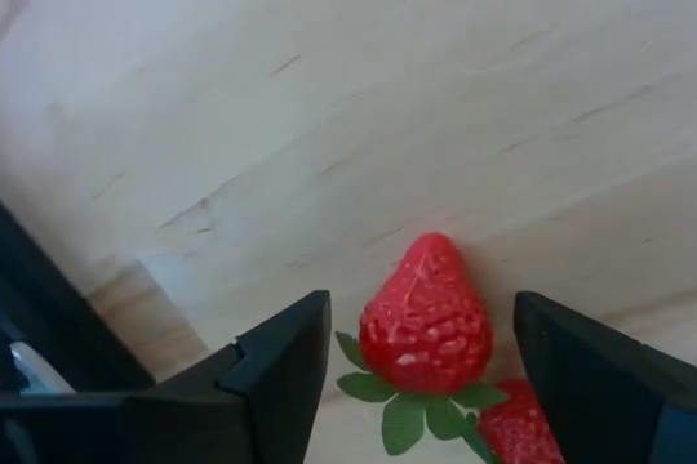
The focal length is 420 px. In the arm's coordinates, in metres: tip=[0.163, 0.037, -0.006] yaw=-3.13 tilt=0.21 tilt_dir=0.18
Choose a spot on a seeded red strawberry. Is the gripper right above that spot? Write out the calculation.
Seeded red strawberry: at (425, 320)
Going straight down, the gripper lands at: (425, 310)
Gap right in the image ≈ 0.002 m
Gap up in the image ≈ 0.006 m (measured in the arm's xy plane; from this camera angle, the point appears below the landing spot)
Image right, in the arm's axes = (cos(yaw), sin(yaw)) = (cos(-3.13), sin(-3.13)) = (-1.000, -0.012)
Image up, in the arm's axes = (-sin(yaw), cos(yaw)) = (0.012, -1.000)
Move = gap right × image right + gap up × image up = 0.002 × (-1.000, -0.012) + 0.006 × (0.012, -1.000) = (-0.002, -0.006) m
Target = tip + move = (0.163, 0.037) + (-0.002, -0.006) = (0.161, 0.031) m
Length of the move = √((-0.002)² + (-0.006)²) = 0.006 m
Lined up (within 0.02 m)? 0.006 < 0.02, so yes
